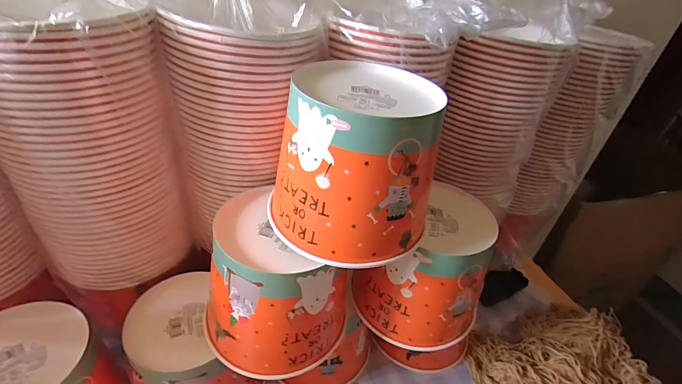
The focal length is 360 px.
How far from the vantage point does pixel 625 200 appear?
4.567 ft

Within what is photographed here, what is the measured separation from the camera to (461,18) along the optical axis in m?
0.323

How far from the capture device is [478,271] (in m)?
0.374

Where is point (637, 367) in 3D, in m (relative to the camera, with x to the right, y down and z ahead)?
(0.435, 0.257, 0.533)

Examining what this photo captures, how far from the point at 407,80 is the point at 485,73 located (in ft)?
0.522

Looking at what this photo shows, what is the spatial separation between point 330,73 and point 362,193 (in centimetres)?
12.6

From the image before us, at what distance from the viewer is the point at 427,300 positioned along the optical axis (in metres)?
0.379

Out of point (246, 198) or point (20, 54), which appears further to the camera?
point (246, 198)

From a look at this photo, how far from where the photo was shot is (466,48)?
1.412 feet

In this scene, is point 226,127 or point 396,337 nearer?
point 226,127

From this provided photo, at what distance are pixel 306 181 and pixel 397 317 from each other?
0.202 metres

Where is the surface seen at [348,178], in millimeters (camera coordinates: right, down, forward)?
(6, -11, 277)

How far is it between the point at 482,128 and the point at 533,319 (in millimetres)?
346

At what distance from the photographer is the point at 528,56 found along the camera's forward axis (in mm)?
414

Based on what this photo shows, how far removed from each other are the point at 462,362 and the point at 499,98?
389 millimetres

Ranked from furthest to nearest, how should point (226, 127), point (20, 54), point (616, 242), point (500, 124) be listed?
1. point (616, 242)
2. point (500, 124)
3. point (226, 127)
4. point (20, 54)

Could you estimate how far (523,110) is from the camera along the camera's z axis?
0.446m

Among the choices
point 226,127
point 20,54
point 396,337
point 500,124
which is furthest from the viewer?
point 500,124

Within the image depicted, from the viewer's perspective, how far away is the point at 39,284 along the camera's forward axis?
44.1 cm

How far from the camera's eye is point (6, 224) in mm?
390

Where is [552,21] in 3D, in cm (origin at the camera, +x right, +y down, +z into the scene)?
(24.1, -19.5, 41.4)

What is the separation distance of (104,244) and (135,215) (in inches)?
1.63

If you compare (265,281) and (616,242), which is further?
(616,242)
